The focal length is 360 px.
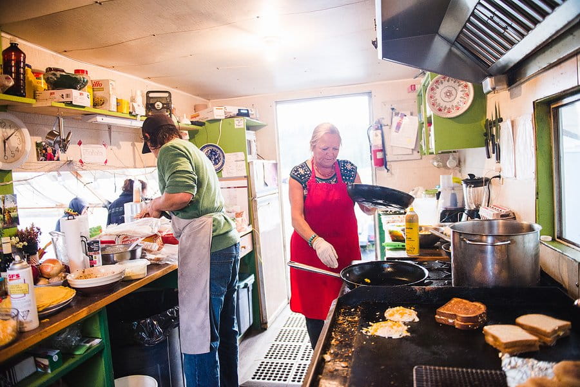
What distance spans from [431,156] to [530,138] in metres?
2.51

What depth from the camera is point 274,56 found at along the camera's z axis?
3.09 metres

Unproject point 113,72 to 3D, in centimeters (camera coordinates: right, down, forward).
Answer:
(-153, -105, 314)

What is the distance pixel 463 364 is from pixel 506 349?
0.42 ft

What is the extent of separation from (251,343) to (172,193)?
199 centimetres

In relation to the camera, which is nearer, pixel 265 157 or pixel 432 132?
pixel 432 132

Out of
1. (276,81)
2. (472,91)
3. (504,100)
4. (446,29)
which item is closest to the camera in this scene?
(446,29)

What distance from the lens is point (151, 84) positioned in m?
3.60

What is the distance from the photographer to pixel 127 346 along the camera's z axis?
2.12 metres

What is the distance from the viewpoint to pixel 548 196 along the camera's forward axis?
165cm

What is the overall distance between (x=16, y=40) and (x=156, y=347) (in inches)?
83.1

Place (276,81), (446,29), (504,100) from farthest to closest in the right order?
(276,81)
(504,100)
(446,29)

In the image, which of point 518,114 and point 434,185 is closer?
point 518,114

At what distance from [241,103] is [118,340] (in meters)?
3.23

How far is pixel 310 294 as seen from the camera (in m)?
2.15

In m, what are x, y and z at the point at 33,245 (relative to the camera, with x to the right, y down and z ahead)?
(-1.45, 0.29, 2.04)

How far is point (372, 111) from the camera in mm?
4324

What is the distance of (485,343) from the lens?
1052mm

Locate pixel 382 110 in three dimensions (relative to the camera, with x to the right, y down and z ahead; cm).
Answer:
(110, -99, 430)

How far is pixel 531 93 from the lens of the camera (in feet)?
5.57

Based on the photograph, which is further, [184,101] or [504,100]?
[184,101]

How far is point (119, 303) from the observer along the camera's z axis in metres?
2.53

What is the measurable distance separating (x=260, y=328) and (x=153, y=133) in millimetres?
2371
